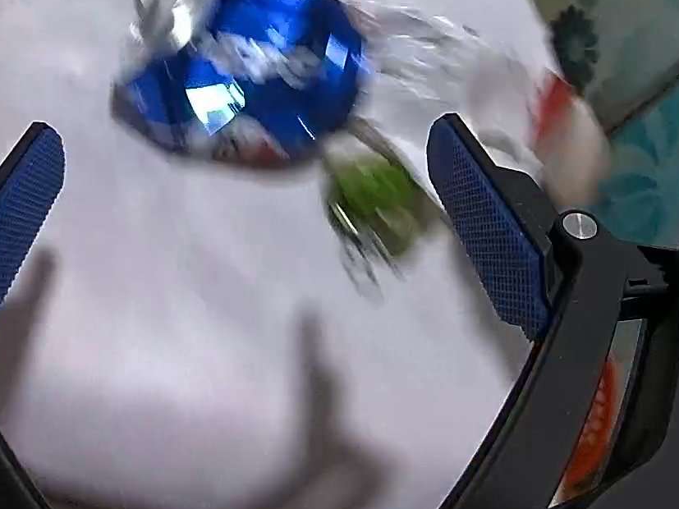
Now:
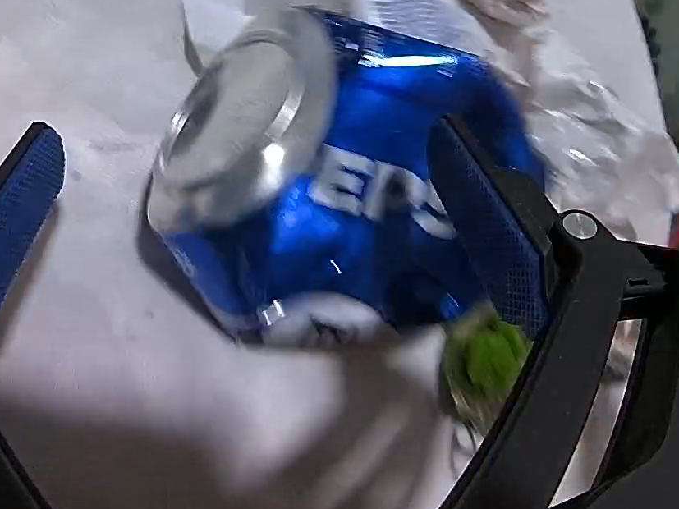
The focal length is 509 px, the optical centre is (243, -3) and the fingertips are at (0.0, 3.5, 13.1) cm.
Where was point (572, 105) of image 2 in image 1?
[412, 29]
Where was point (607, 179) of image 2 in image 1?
[450, 81]
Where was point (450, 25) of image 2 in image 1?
out of view
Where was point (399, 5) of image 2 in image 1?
out of view
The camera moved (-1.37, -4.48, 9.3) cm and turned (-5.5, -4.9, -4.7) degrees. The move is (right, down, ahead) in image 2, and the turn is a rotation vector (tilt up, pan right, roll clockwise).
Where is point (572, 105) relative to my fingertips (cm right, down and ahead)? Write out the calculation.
In image 1: (412, 29)
Lens distortion: too large to triangulate
Estimated depth ≈ 16.1 cm
Right of the camera ≈ 12.5 cm
Down from the camera ≈ 4.1 cm
Offset = (right, down, depth) − fingertips = (12.5, 4.1, 16.1) − (0.0, 3.5, 13.1) = (12.5, 0.6, 3.0) cm
Between the fingers? no
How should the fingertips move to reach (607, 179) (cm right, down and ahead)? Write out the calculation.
In image 1: (450, 81)
Lens distortion: too large to triangulate
Estimated depth ≈ 15.8 cm
Right of the camera ≈ 14.8 cm
Down from the camera ≈ 7.4 cm
Offset = (right, down, depth) − fingertips = (14.8, 7.4, 15.8) − (0.0, 3.5, 13.1) = (14.8, 3.9, 2.7) cm
Between the fingers? no
